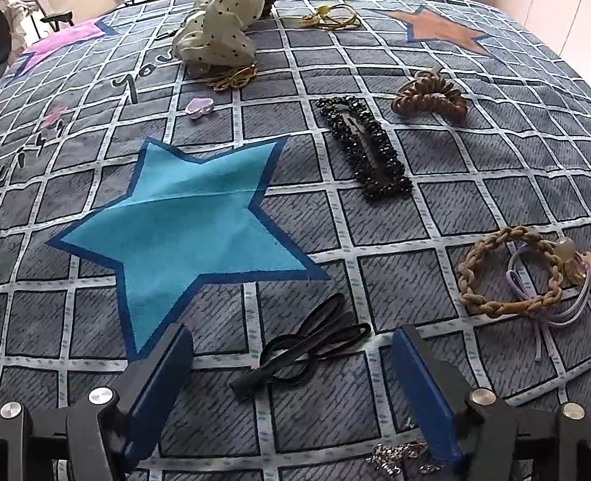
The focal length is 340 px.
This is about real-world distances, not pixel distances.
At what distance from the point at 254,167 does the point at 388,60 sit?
15.8 centimetres

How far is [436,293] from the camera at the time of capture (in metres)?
0.132

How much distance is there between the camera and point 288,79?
0.216m

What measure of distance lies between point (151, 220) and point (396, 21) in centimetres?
31.9

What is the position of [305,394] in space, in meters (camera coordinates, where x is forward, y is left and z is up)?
(0.111, -0.004, -0.055)

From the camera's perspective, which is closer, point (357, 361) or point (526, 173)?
point (357, 361)

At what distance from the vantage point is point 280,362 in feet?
0.382

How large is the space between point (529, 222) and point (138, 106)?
10.13 inches

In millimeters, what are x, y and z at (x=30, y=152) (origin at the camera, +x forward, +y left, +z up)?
(186, 195, 65)

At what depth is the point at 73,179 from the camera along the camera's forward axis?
169 millimetres

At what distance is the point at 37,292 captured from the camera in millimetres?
129

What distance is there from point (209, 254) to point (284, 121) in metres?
0.096

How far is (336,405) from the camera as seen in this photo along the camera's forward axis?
109 millimetres

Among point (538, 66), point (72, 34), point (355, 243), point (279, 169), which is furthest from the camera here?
point (72, 34)

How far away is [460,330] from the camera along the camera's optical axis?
0.403ft

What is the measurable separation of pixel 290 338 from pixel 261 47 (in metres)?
0.232

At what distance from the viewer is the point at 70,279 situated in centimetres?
13.4

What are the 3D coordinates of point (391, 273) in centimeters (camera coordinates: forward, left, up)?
(13.7, -4.0, -1.4)

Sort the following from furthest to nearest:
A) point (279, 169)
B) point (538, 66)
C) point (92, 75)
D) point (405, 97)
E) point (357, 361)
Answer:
point (538, 66) > point (92, 75) > point (405, 97) > point (279, 169) > point (357, 361)

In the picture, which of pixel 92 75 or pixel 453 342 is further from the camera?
pixel 92 75

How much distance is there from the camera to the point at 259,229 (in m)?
0.149

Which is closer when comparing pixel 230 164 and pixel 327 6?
pixel 230 164
